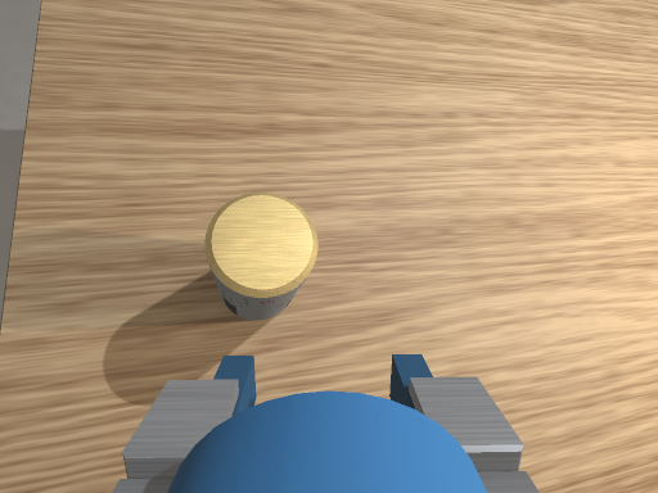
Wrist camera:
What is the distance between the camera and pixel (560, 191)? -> 433 mm
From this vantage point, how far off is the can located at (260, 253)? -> 203 mm
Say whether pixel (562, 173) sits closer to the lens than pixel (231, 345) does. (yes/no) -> no
